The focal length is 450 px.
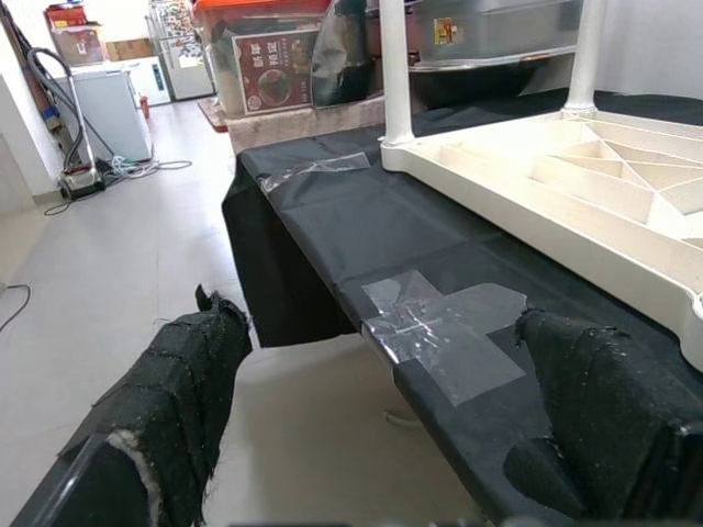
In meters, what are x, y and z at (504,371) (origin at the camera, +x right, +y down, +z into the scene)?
(0.099, 0.072, 0.296)

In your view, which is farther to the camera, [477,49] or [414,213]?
[477,49]

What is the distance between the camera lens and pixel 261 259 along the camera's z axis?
40.65 inches

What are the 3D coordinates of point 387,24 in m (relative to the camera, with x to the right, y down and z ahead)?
(0.043, -0.328, 0.613)

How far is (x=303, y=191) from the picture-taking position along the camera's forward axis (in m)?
0.65

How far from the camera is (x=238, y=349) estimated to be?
9.8 centimetres

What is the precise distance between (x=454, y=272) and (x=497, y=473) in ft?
0.67

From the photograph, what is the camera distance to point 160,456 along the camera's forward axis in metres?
0.07

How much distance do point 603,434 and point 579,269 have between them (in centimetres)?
33.8

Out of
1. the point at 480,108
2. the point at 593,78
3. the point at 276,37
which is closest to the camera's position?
the point at 593,78

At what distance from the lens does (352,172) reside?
2.288 feet

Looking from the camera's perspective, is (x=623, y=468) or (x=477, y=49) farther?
(x=477, y=49)

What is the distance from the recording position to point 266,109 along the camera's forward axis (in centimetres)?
123.9

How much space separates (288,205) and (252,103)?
73.4 centimetres

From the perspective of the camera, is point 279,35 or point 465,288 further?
point 279,35

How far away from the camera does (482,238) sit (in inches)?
18.15

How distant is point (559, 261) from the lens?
399mm

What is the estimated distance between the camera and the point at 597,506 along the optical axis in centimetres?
7.5

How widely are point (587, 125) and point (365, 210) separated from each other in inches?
16.39

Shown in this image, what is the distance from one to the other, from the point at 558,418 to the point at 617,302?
0.30 metres

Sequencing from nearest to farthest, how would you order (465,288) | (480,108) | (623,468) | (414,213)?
(623,468) → (465,288) → (414,213) → (480,108)

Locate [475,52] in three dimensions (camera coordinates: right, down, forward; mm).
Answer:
(265, -468, 990)

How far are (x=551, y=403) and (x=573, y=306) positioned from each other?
28.3 cm
